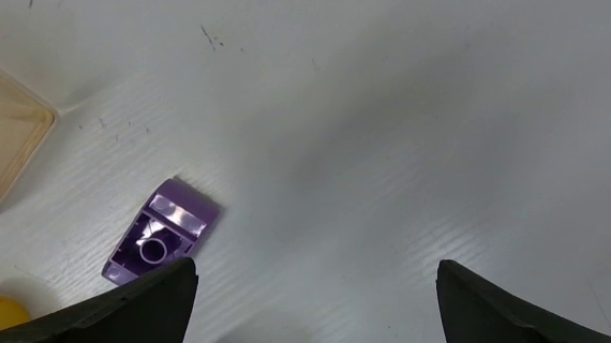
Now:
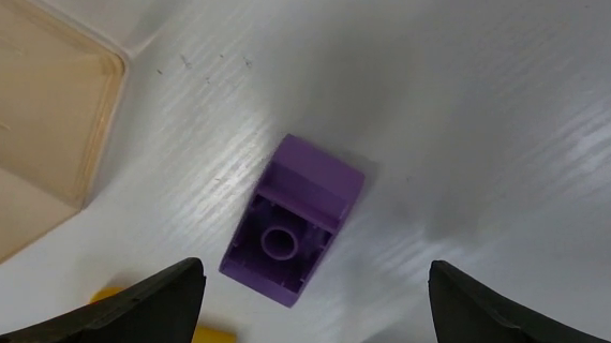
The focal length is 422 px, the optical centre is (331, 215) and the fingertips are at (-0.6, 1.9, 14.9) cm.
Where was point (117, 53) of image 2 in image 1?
[50, 109]
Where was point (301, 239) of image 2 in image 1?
[170, 249]
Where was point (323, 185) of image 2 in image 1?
[190, 212]
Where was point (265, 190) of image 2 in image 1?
[148, 212]
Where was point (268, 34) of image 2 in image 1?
[165, 114]
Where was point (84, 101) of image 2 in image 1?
[12, 138]
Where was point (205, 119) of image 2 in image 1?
[109, 163]
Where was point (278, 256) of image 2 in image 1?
[150, 261]
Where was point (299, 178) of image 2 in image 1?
[174, 206]
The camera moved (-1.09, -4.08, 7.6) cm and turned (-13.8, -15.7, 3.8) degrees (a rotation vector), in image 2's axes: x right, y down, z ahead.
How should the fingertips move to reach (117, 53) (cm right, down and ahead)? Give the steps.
In image 1: (50, 109)
Lens distortion: small
With the camera's turn undone = (50, 109) rotated by (13.8, 15.7, -3.8) degrees = (170, 29)
Disparity in x = 170 - 117 = 53 px
Pixels from centre = 170 - 331 = -161 px
Depth = (focal length * move right - pixels from centre * move ahead) / disparity = (422 * (-1.09) - (-161) * 7.6) / 53 = (-459.98 - (-1223.6)) / 53 = 763.62 / 53 = 14.4 cm
Right of the camera = (x - centre x) * depth / focal length = (117 - 331) * 14.4 / 422 = -7.3 cm
Down from the camera = (y - centre y) * depth / focal length = (53 - 215) * 14.4 / 422 = -5.5 cm
Offset = (right, down, depth) - fingertips = (-7.3, -5.5, 14.4) - (-0.6, 1.9, 14.9) = (-6.7, -7.4, -0.5) cm
Between the fingers? no
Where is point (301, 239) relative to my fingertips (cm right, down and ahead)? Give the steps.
In image 1: (170, 249)
Lens distortion: small
With the camera's turn undone = (170, 249) rotated by (13.8, 15.7, -3.8) degrees = (292, 154)
Disparity in y = 154 - 239 = -85 px
Pixels from centre = 154 - 215 = -61 px
Depth = (focal length * move down - pixels from centre * move ahead) / disparity = (422 * (-4.08) - (-61) * 7.6) / (-85) = (-1721.76 - (-463.6)) / (-85) = -1258.16 / (-85) = 14.8 cm
Right of the camera = (x - centre x) * depth / focal length = (301 - 331) * 14.8 / 422 = -1.1 cm
Down from the camera = (y - centre y) * depth / focal length = (239 - 215) * 14.8 / 422 = 0.8 cm
Offset = (right, down, depth) - fingertips = (-1.1, 0.8, 14.8) - (-0.6, 1.9, 14.9) = (-0.5, -1.1, -0.1) cm
Between the fingers? maybe
